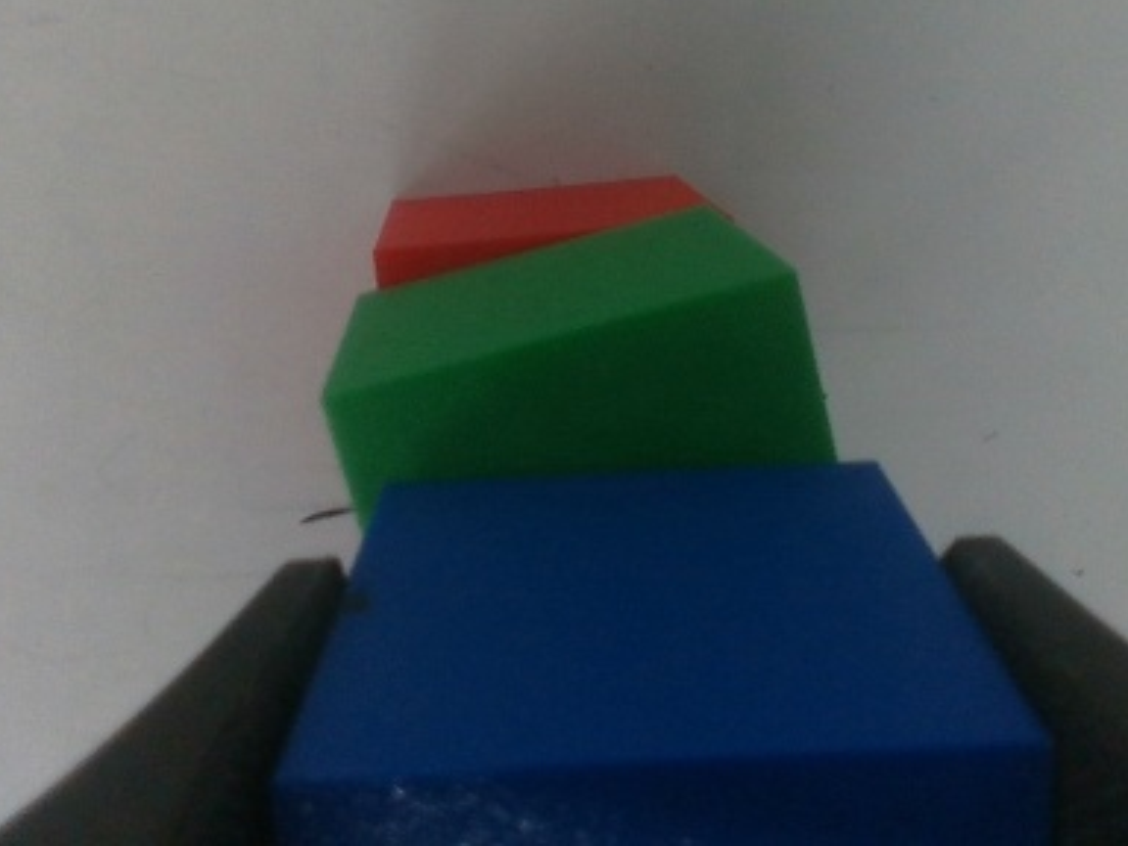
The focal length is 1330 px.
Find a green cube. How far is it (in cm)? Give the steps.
Position in the image: (571, 377)
Edge pixels: (325, 391), (806, 330)
Apparent size = sqrt((806 - 325)**2 + (391 - 330)**2) = 485 px
True size ~ 4.8 cm
Depth = focal length * true size / apparent size = 1330 * 4.8 / 485 = 13.2 cm
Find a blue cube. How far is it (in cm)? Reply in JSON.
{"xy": [662, 641], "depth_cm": 9.8}
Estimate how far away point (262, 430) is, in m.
0.226
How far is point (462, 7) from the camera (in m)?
0.215
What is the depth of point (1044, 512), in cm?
24.4
